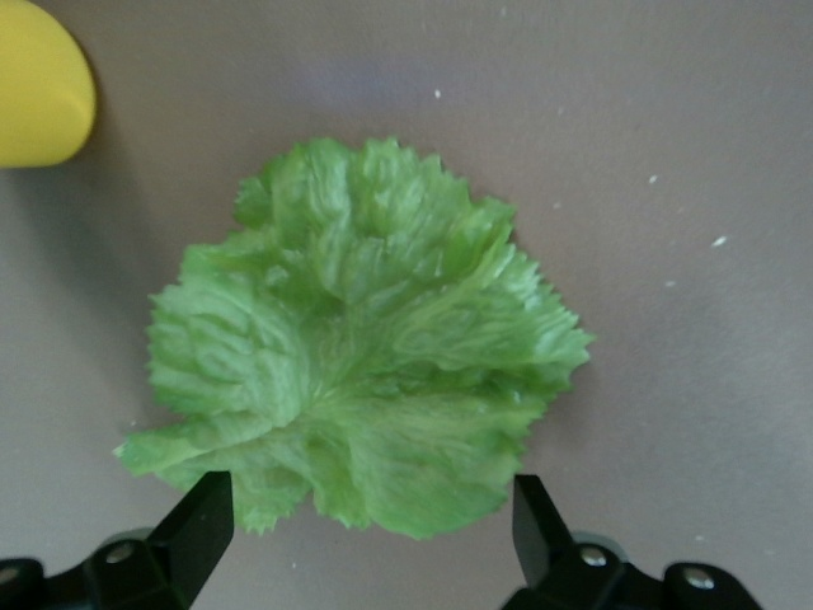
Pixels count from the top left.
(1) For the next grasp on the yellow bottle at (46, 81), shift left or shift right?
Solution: left
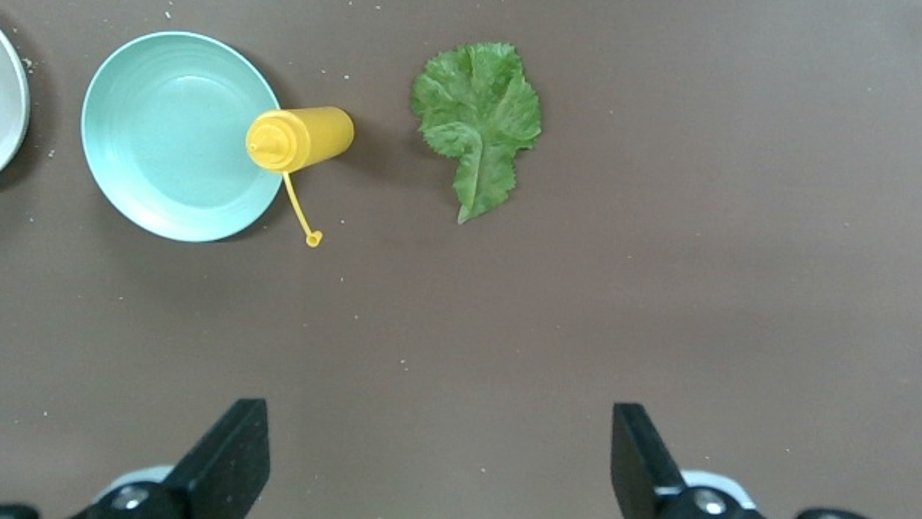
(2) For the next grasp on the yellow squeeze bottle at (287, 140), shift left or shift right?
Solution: left
